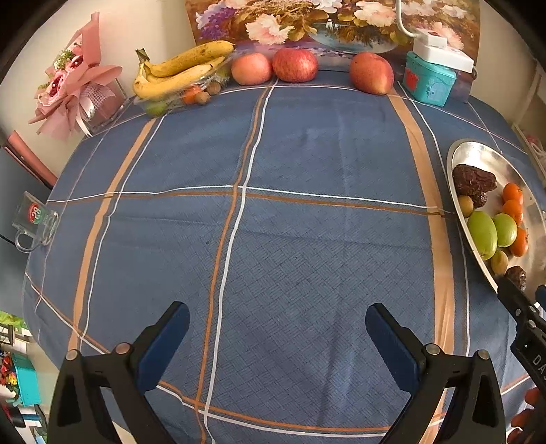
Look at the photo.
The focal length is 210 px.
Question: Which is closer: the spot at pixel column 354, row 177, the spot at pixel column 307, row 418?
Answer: spot at pixel column 307, row 418

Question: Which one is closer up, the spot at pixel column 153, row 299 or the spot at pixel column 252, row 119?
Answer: spot at pixel column 153, row 299

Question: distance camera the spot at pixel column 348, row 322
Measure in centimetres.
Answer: 14.2

